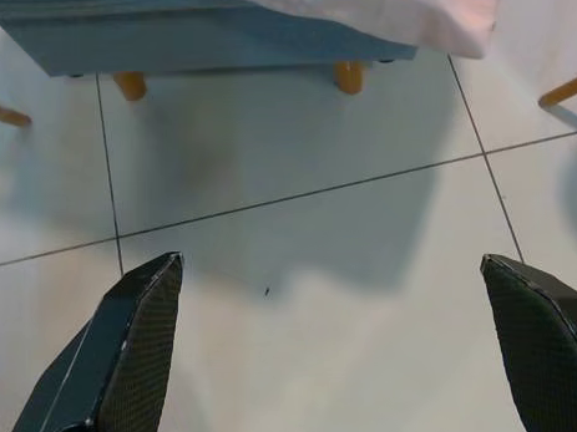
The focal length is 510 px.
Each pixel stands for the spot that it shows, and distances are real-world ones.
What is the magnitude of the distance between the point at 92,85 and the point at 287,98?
0.36 metres

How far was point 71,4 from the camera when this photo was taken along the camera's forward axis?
1.706 ft

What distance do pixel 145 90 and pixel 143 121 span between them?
0.196ft

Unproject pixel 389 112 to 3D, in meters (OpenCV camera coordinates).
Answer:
(0.178, -0.182, 0.891)

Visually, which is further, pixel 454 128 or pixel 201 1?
pixel 454 128

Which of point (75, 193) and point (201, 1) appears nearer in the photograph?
point (201, 1)

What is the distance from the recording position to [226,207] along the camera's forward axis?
0.86 meters

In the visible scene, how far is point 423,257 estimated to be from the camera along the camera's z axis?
82.0cm

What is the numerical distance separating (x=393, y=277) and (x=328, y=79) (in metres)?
0.37

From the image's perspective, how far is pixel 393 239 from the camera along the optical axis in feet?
2.73

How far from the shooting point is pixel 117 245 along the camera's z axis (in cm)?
84.4

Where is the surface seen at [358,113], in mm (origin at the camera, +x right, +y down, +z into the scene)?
(123, -180, 893)

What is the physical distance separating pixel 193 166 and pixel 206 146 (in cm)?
4.2

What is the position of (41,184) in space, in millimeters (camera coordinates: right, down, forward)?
(-426, -54, 881)

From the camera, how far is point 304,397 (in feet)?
2.48

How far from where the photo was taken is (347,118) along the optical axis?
892mm

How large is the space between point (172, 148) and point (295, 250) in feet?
0.93

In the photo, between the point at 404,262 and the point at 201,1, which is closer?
the point at 201,1

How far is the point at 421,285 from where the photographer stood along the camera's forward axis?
2.652 ft

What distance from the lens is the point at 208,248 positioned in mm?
837

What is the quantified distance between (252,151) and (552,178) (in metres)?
0.51
